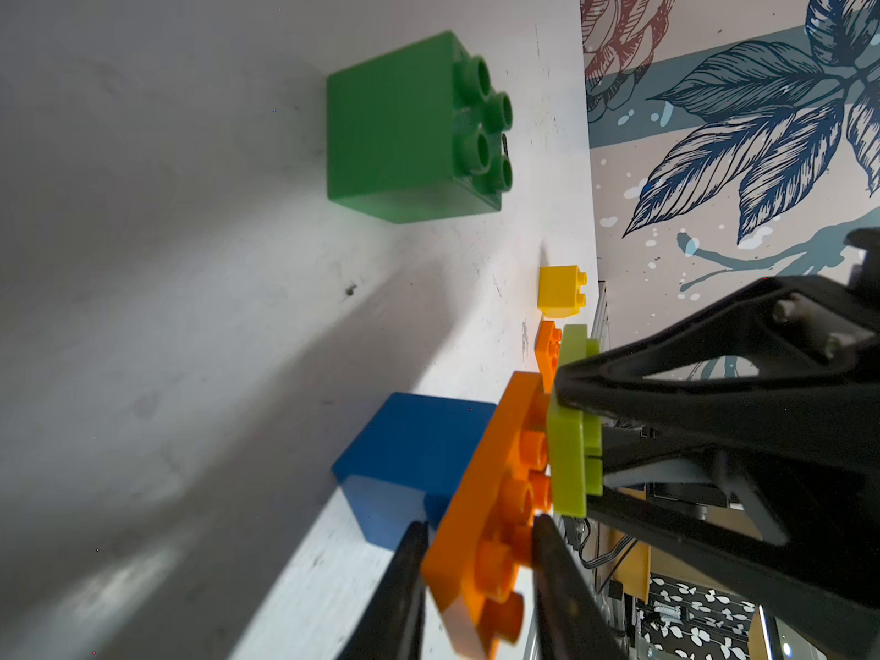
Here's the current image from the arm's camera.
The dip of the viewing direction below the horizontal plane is 30 degrees.
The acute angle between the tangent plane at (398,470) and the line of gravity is 1 degree.
